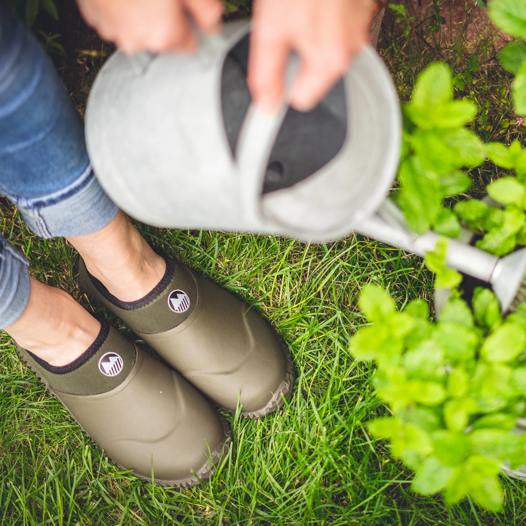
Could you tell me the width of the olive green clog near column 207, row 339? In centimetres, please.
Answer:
My estimate is 11.4 cm.
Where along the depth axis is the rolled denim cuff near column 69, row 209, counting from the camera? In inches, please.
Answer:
I'd estimate 27.3 in.
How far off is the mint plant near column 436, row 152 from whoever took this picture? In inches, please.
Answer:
The mint plant near column 436, row 152 sits about 23.6 in away.
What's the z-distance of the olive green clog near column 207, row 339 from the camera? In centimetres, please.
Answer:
That's 84.8 cm.
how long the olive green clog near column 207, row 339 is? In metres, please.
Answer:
0.304 m.
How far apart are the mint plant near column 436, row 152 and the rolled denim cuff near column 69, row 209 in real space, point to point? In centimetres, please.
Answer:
About 35.2 cm apart.
